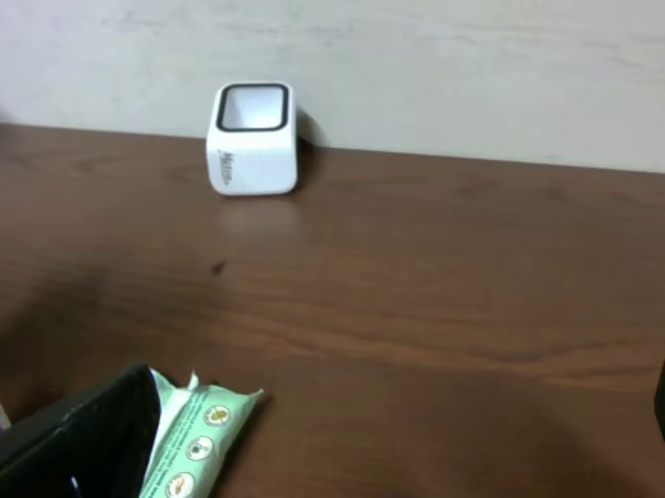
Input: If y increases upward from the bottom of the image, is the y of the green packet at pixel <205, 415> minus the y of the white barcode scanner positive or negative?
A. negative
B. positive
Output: A
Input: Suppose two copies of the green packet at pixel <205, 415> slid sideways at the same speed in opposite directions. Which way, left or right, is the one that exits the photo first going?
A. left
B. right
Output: A
